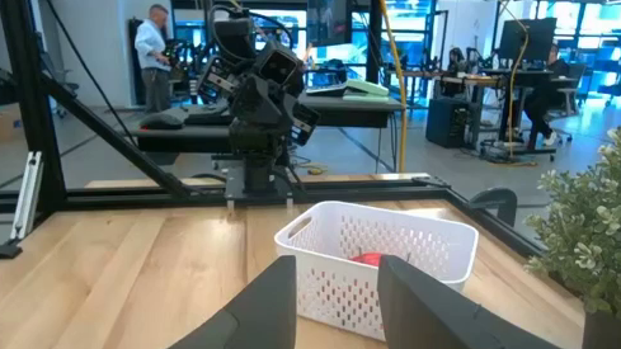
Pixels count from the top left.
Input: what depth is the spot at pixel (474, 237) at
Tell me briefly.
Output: Somewhere near 43.8 cm.
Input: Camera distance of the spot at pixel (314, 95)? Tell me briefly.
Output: 118.2 cm.
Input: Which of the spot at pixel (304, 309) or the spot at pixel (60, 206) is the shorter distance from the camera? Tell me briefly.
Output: The spot at pixel (304, 309) is closer.
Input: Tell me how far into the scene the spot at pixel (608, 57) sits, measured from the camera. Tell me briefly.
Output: Estimated at 442.6 cm.
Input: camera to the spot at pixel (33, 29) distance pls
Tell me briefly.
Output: It's 62.9 cm away.
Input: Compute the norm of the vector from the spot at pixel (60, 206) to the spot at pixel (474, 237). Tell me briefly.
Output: My estimate is 67.2 cm.
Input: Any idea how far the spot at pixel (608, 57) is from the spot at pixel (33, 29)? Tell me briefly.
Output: About 530.4 cm, straight-line.
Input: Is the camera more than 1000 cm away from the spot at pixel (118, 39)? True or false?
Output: False
